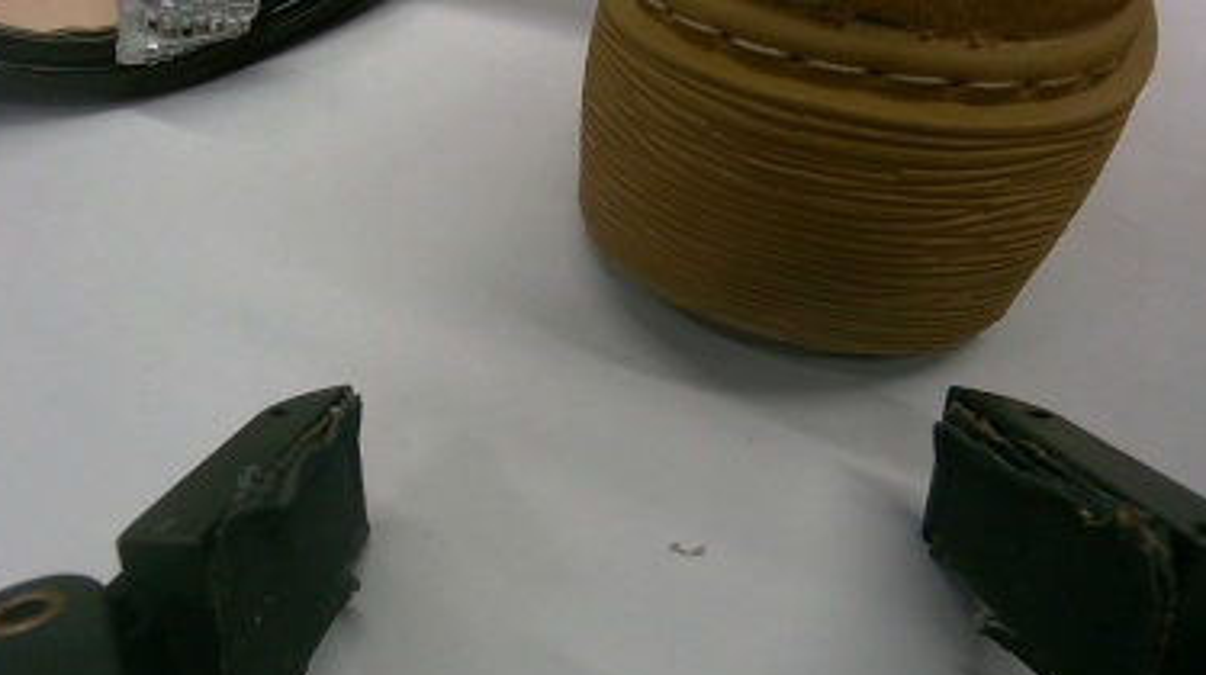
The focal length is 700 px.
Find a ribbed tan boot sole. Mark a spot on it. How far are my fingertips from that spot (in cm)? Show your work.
Where the fingertips would meet: pixel (639, 425), depth ≈ 11.2 cm
Ribbed tan boot sole: pixel (860, 178), depth ≈ 8.9 cm
Forward = object depth − fingertip depth = 8.9 − 11.2 = -2.3 cm
Right of the fingertips ≈ 2.6 cm
Down from the fingertips ≈ -3.3 cm
Total distance = √(forward² + right² + down²) = √((-2.3)² + 2.6² + (-3.3)²) = 4.8 cm
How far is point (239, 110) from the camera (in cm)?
17.0
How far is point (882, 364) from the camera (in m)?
0.120
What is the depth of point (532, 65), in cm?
18.1
